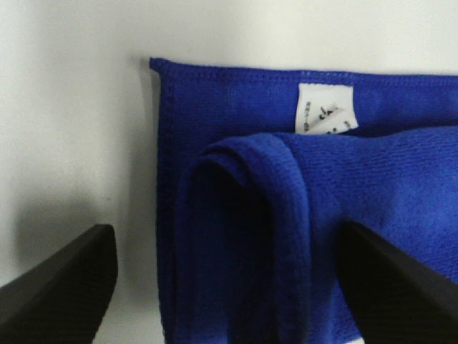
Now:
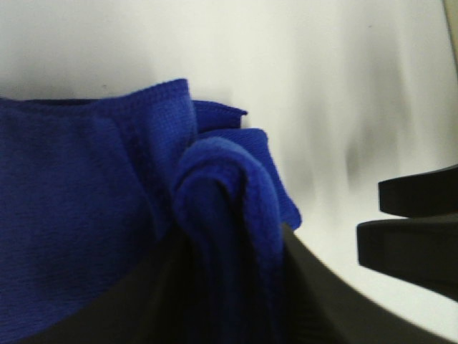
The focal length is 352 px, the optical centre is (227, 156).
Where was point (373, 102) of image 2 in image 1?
out of view
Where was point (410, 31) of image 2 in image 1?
out of view
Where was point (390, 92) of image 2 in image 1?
out of view
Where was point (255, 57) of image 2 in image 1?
out of view
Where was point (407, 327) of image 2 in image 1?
on the gripper
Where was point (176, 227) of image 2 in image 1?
on the gripper
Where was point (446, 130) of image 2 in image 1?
out of view
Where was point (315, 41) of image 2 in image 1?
out of view
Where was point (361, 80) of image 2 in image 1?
out of view
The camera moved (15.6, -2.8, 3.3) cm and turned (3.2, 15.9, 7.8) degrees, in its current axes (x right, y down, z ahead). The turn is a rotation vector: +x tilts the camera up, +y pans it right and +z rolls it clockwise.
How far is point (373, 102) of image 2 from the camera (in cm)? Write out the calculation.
Same point in image 1: out of view, so can't triangulate
Depth: about 31.2 cm
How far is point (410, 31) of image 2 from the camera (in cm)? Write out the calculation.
Same point in image 1: out of view, so can't triangulate
Depth: about 34.3 cm
